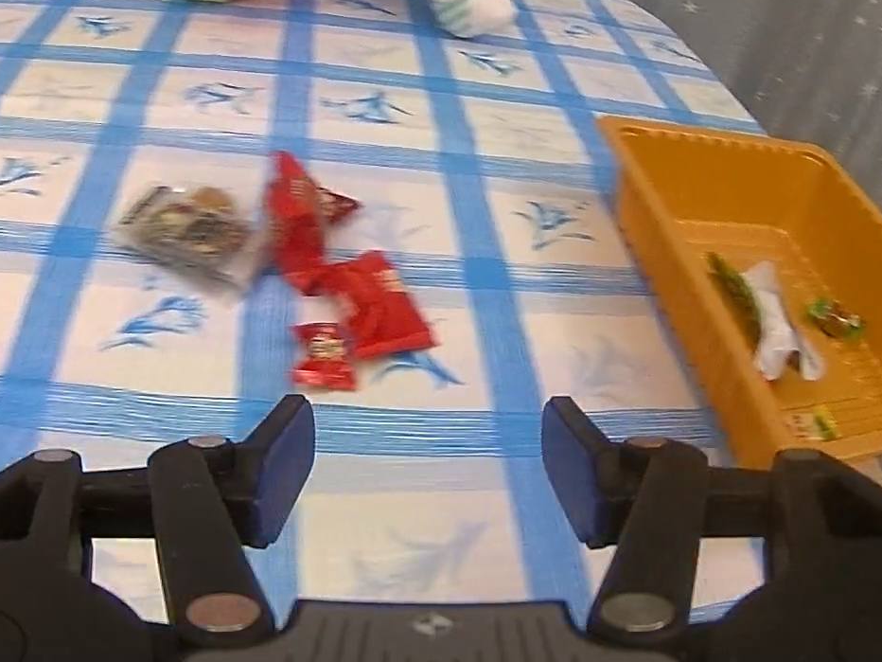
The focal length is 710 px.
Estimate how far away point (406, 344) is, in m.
0.350
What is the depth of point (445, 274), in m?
0.406
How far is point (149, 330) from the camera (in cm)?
33.1
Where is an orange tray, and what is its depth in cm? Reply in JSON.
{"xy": [694, 192], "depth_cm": 48.7}
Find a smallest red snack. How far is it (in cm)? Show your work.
Location: (326, 359)
Opposite edges: (323, 387), (326, 322)
Size in the image = √((326 - 323)² + (387 - 322)²) = 65 px
Physical size ≈ 3.1 cm
Distance = focal length × physical size / size in the image = 710 × 3.1 / 65 = 33.9 cm
